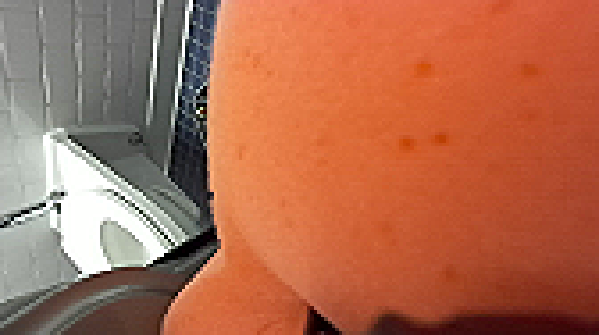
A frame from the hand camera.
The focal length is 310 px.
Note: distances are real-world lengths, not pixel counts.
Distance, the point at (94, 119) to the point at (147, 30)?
Roughly 36.4 cm
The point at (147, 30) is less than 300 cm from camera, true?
Yes
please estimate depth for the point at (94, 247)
Roughly 99.2 cm
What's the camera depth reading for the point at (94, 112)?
Roughly 105.2 cm
